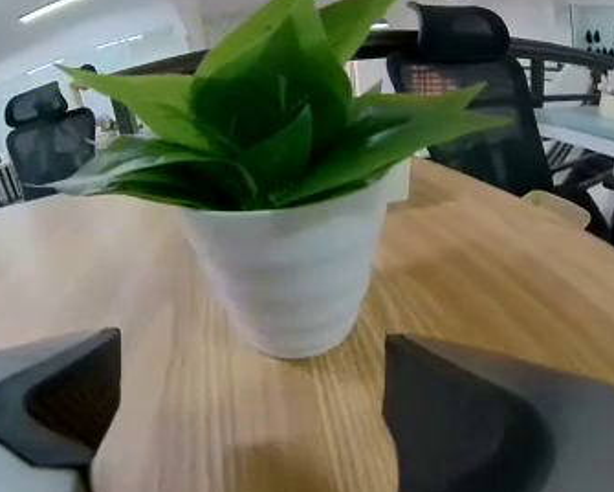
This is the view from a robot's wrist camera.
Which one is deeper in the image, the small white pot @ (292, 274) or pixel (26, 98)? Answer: Pixel (26, 98).
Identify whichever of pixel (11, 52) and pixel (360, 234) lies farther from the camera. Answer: Pixel (11, 52).
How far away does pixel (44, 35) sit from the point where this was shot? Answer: 104.5 inches.
